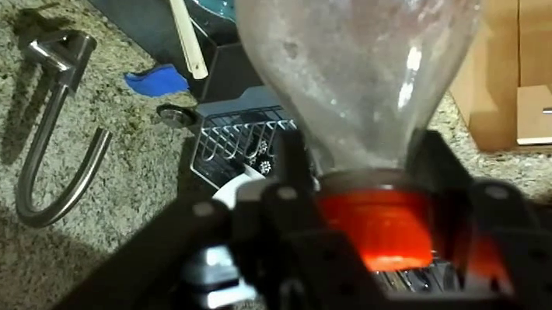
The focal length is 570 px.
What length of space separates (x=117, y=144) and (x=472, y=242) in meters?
1.083

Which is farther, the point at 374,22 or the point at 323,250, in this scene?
the point at 374,22

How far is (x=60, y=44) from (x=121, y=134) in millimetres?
246

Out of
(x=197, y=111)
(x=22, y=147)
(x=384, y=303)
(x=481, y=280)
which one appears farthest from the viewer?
(x=197, y=111)

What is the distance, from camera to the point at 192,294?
4.71 inches

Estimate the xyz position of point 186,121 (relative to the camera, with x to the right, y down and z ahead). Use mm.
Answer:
(-194, -73, 1229)

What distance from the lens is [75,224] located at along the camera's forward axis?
3.463 ft

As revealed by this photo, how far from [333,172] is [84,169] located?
0.760m

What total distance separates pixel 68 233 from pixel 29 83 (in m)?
0.281

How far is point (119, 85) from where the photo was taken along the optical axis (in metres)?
1.143

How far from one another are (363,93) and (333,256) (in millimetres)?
51

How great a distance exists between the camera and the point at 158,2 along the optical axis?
3.476 feet

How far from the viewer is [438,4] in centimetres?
13.3

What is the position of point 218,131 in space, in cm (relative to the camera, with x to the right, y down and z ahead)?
(-11.7, -4.8, 115.3)

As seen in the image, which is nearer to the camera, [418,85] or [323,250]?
[323,250]

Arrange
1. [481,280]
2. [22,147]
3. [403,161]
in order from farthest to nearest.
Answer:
[22,147] → [403,161] → [481,280]

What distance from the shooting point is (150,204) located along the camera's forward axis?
48.56 inches

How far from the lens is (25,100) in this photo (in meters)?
0.965

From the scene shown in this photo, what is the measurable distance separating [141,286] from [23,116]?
3.159 feet

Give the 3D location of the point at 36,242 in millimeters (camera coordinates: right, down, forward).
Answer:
(-414, 151, 987)

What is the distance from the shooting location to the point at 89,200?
42.66 inches

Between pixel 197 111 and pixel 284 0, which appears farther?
pixel 197 111

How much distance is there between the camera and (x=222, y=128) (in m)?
1.138
